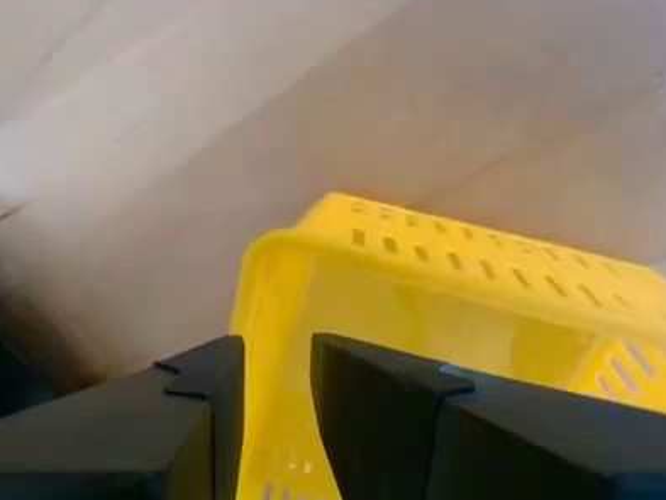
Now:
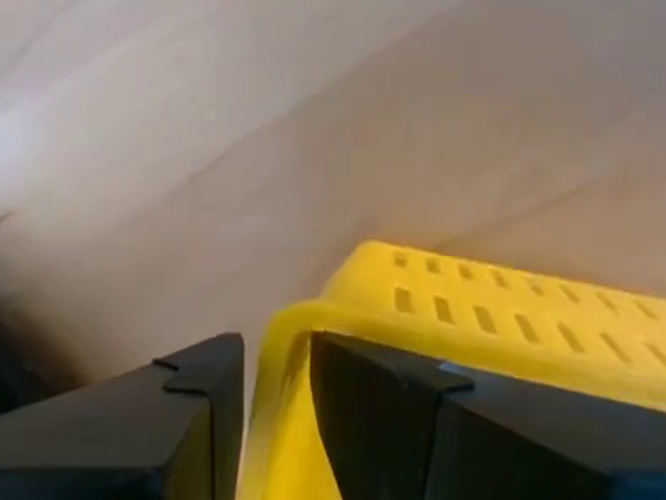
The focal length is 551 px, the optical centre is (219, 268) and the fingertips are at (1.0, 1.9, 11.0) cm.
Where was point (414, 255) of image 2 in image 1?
[368, 204]
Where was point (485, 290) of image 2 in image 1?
[427, 230]
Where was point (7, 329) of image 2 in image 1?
[15, 318]
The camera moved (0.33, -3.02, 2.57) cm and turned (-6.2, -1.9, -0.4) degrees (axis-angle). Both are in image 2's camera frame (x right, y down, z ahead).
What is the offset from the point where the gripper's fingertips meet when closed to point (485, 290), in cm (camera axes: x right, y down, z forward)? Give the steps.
Same point in image 1: (427, 230)
Lens distortion: small
With the camera's turn undone = (427, 230) rotated by (6.2, 1.9, 0.4) degrees = (452, 170)
Shift in y = 170 - 290 = -120 px
Pixels from centre = 170 - 268 = -98 px
Depth = (focal length * move down - pixels from centre * move ahead) / shift = (551 * (-3.02) - (-98) * 2.57) / (-120) = (-1664.02 - (-251.86)) / (-120) = -1412.16 / (-120) = 11.8 cm
Right of the camera = (x - centre x) * depth / focal length = (485 - 219) * 11.8 / 551 = 5.7 cm
Down from the camera = (y - centre y) * depth / focal length = (290 - 268) * 11.8 / 551 = 0.5 cm
From the fingertips = (right, down, depth) - fingertips = (5.7, 0.5, 11.8) - (1.0, 1.9, 11.0) = (4.7, -1.4, 0.8) cm
Between the fingers? maybe
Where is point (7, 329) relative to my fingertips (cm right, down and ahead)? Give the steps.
Same point in image 1: (15, 318)
Lens distortion: small
With the camera's turn undone = (15, 318) rotated by (6.2, 1.9, 0.4) degrees = (36, 257)
Shift in y = 257 - 329 = -72 px
Pixels from centre = 257 - 268 = -11 px
Depth = (focal length * move down - pixels from centre * move ahead) / shift = (551 * (-3.02) - (-11) * 2.57) / (-72) = (-1664.02 - (-28.27)) / (-72) = -1635.75 / (-72) = 22.7 cm
Right of the camera = (x - centre x) * depth / focal length = (7 - 219) * 22.7 / 551 = -8.7 cm
Down from the camera = (y - centre y) * depth / focal length = (329 - 268) * 22.7 / 551 = 2.5 cm
From the fingertips = (right, down, depth) - fingertips = (-8.7, 2.5, 22.7) - (1.0, 1.9, 11.0) = (-9.7, 0.6, 11.7) cm
Between the fingers? no
